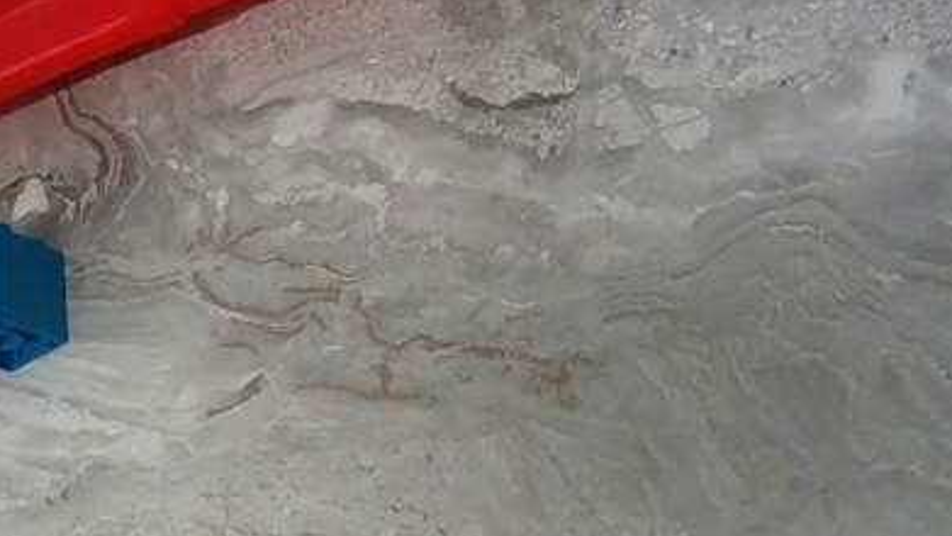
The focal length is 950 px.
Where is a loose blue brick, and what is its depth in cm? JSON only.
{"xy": [3, 293], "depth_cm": 32.5}
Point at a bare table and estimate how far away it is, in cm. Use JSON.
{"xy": [592, 388], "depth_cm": 23.3}
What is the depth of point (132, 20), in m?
0.33
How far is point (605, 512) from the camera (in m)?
0.22
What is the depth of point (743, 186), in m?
0.23
